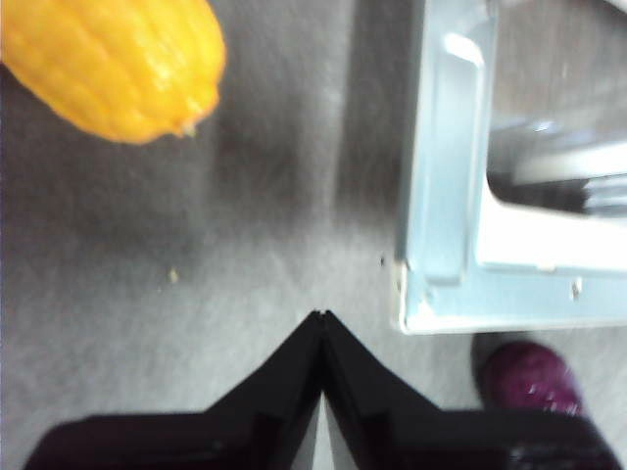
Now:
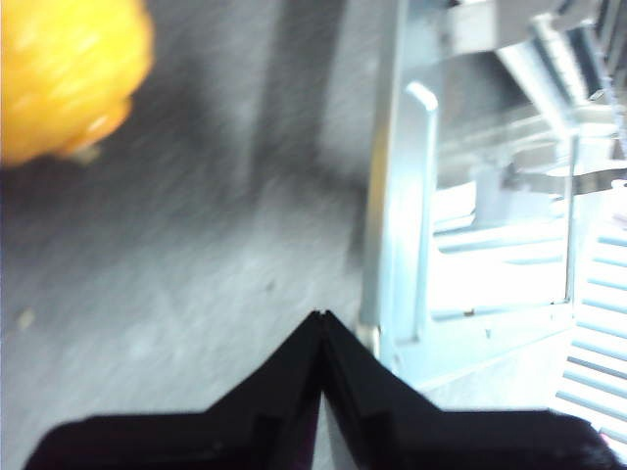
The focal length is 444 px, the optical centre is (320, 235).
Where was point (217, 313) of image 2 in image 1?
[331, 283]
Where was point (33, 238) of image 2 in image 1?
[175, 212]
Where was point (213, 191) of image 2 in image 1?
[316, 171]
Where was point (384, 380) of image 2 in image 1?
on the gripper
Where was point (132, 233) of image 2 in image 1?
[250, 209]
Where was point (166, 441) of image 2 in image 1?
on the gripper
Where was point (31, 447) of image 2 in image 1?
[184, 383]
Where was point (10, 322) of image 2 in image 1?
[163, 278]
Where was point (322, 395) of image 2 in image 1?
on the gripper
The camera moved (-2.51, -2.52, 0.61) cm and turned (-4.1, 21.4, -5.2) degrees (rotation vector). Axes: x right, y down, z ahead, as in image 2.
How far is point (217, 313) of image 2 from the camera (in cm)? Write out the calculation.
In image 1: (331, 283)
Lens distortion: small
Without the rotation = (331, 283) rotated by (4.1, -21.4, 5.2) degrees = (156, 246)
Shift in y = 246 - 313 = -67 px
Pixels from centre = 246 - 235 = 11 px
Depth = (focal length · move down - pixels from centre · move ahead) / shift = (444 · (-2.52) - 11 · 0.61) / (-67) = (-1118.88 - 6.71) / (-67) = -1125.59 / (-67) = 16.8 cm
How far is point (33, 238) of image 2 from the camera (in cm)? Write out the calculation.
In image 1: (175, 212)
Lens distortion: small
Without the rotation = (175, 212) rotated by (4.1, -21.4, 5.2) degrees = (-43, 145)
Shift in y = 145 - 238 = -93 px
Pixels from centre = 145 - 235 = -90 px
Depth = (focal length · move down - pixels from centre · move ahead) / shift = (444 · (-2.52) - (-90) · 0.61) / (-93) = (-1118.88 - (-54.9)) / (-93) = -1063.98 / (-93) = 11.4 cm
